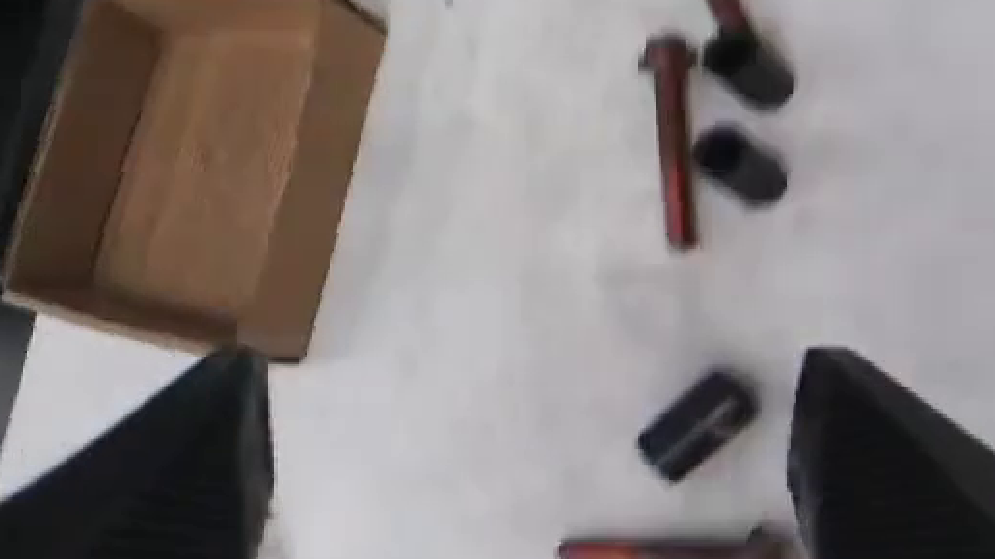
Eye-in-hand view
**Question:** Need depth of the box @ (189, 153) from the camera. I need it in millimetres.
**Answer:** about 441 millimetres

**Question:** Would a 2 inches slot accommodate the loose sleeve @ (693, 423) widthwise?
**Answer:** yes

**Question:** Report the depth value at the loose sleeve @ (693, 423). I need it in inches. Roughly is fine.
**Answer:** about 11 inches

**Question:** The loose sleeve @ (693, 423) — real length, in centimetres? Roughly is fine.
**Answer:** about 4 centimetres

